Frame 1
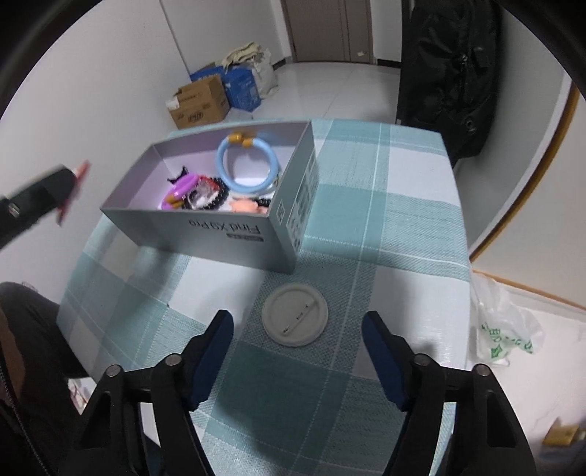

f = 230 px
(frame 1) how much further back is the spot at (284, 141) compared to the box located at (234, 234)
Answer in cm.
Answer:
4.3 centimetres.
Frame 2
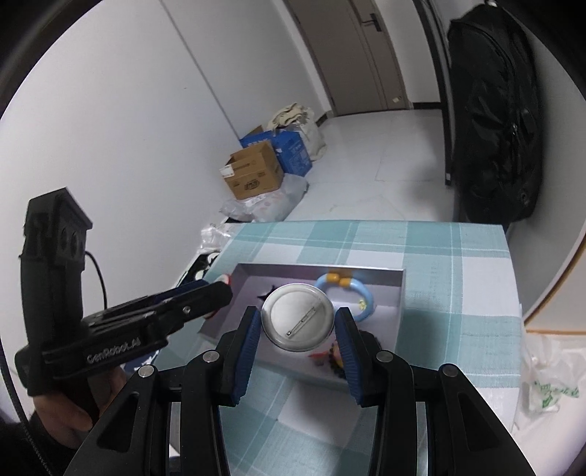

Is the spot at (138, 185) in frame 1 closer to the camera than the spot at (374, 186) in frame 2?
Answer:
Yes.
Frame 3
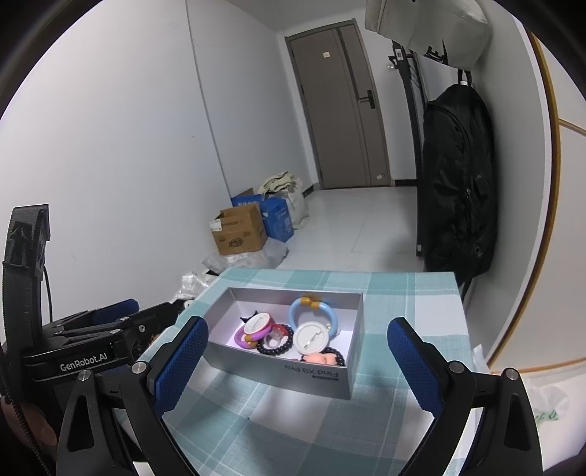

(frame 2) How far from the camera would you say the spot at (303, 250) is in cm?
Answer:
32.1 centimetres.
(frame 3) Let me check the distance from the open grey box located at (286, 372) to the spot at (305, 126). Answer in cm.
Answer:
258.0 centimetres.
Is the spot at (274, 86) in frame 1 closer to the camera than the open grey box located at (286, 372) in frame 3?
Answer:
No.
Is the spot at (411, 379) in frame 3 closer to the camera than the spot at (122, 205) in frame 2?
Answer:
Yes.
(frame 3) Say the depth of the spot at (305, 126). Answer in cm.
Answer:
225.5 centimetres.
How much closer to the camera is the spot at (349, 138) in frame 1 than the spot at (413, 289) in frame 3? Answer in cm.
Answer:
6.9 centimetres.
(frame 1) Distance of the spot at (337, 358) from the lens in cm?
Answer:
12.2 centimetres.
